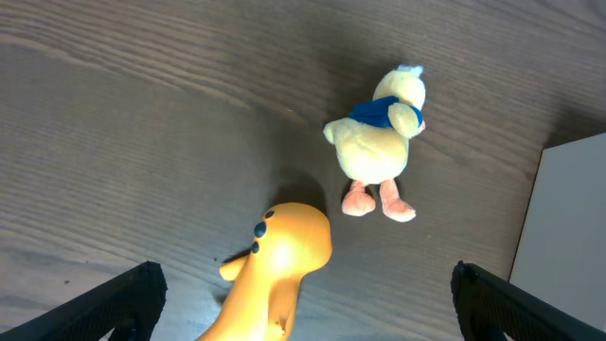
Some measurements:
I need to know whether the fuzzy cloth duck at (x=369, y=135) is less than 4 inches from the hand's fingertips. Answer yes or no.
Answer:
No
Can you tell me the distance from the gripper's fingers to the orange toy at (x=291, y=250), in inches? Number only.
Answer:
5.9
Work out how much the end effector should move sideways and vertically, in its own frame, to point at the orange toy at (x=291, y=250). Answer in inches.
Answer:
left by 0.4, down by 3.6
